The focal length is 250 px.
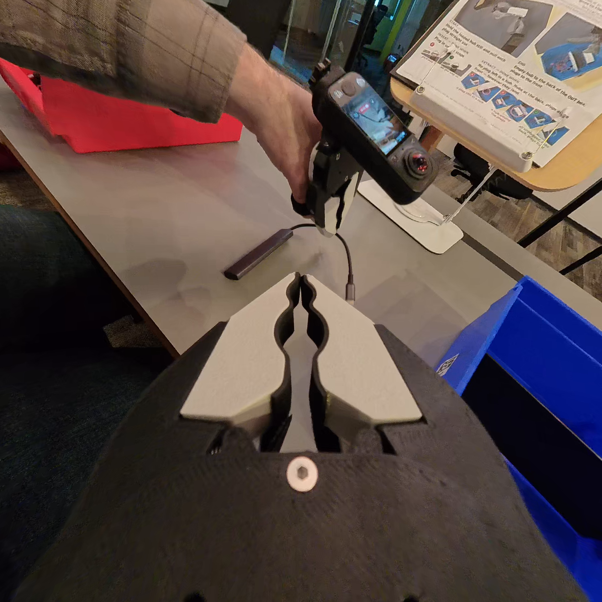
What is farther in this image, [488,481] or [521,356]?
[521,356]

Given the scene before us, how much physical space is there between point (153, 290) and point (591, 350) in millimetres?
485

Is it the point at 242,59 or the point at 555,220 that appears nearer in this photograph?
the point at 242,59

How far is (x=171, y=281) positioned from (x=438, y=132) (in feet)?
9.717

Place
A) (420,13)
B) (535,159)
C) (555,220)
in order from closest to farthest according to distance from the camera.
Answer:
1. (535,159)
2. (555,220)
3. (420,13)

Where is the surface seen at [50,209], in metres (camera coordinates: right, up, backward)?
(-1.050, 0.384, -1.061)

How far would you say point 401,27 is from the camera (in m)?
4.014

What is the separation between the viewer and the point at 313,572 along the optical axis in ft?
0.127

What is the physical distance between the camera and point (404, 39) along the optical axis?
4.084 m

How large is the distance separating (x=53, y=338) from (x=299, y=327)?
11.36 inches

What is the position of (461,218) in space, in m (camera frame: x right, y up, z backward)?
(0.391, 0.200, -0.614)

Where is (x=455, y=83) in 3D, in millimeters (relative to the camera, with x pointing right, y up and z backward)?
(247, 347, -403)

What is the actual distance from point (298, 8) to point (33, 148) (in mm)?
5639

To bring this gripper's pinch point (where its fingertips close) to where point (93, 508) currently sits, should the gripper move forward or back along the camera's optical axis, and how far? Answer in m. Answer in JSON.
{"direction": "back", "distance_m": 0.105}

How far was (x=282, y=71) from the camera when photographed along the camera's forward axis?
330.0cm

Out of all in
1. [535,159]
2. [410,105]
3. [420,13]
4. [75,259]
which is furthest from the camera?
[420,13]

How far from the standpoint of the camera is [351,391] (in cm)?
7.0

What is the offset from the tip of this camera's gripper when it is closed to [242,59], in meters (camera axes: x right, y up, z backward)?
(-0.047, 0.180, -0.052)

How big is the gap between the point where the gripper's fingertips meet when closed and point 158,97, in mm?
206

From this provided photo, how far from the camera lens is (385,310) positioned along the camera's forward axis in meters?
0.345

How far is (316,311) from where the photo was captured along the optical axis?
101mm

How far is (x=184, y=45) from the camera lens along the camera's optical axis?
188mm

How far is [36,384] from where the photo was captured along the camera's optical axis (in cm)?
21.8

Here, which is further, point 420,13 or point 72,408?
point 420,13

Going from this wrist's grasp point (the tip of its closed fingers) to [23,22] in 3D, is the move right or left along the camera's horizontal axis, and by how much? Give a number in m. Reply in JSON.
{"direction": "left", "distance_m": 0.186}

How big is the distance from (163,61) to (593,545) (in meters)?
0.551

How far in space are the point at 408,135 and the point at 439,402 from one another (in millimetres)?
216
